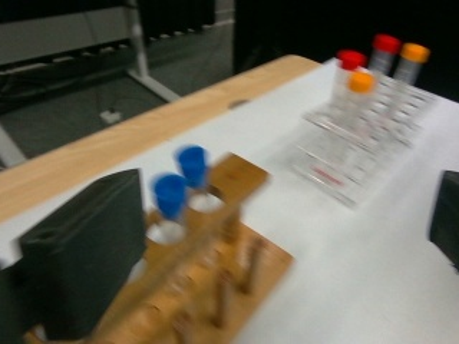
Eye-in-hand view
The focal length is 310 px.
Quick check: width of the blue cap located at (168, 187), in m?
Approx. 0.014 m

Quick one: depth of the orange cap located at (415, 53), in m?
Approx. 0.328 m

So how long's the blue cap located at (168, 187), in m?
Approx. 0.021 m

